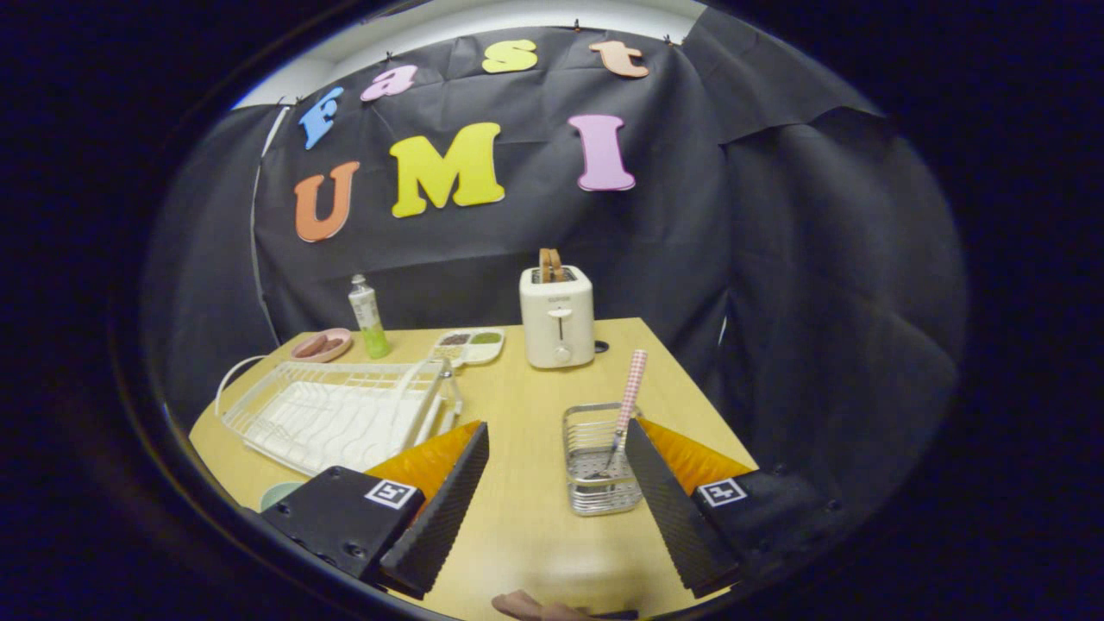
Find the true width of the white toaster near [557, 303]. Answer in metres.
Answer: 0.119 metres or so.
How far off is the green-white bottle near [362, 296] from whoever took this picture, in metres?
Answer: Looks like 0.504 metres.
